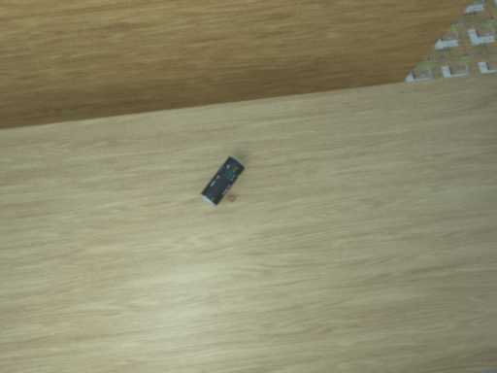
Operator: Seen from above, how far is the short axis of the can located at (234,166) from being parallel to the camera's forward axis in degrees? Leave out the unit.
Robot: 54
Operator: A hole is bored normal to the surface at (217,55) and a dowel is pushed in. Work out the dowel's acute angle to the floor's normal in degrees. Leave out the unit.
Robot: 90
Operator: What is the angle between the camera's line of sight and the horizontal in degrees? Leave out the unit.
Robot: 77
